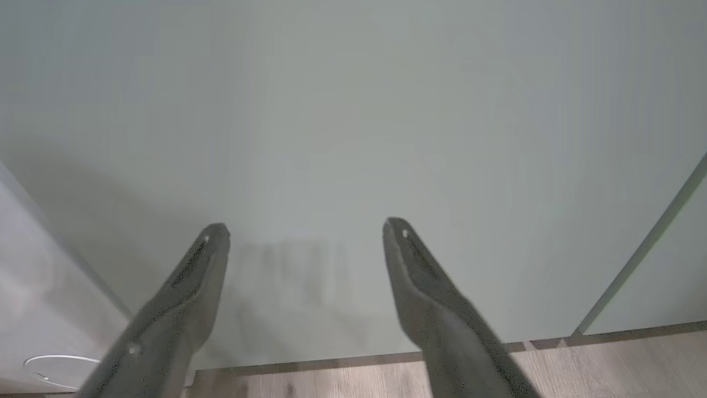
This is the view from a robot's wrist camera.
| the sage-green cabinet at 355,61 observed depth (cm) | 17 |
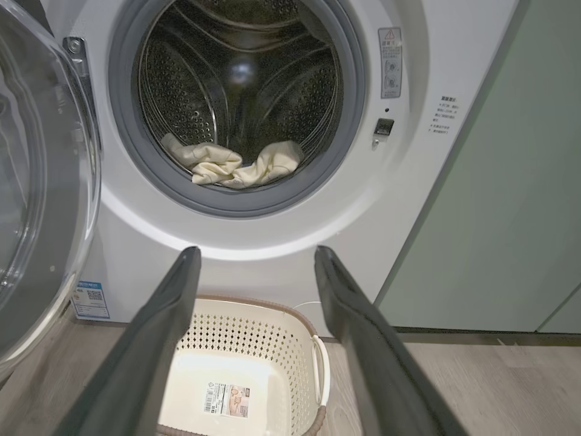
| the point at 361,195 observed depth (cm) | 46 |
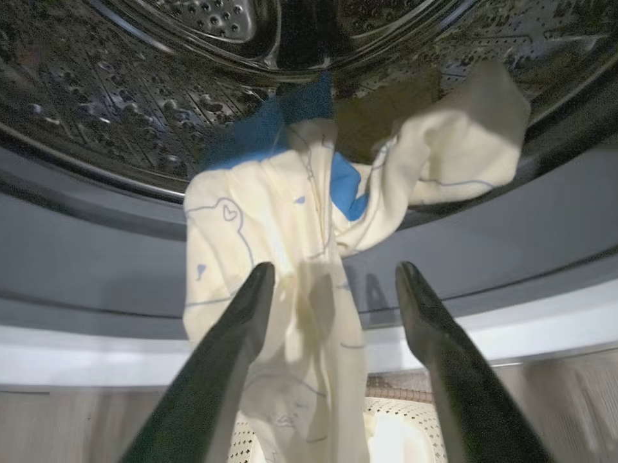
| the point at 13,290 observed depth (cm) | 15 |
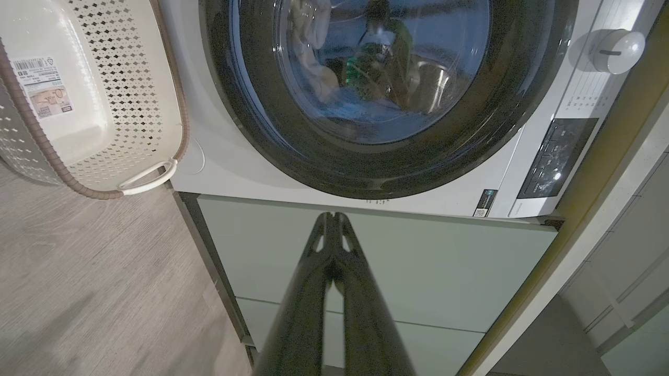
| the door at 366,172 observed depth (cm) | 44 |
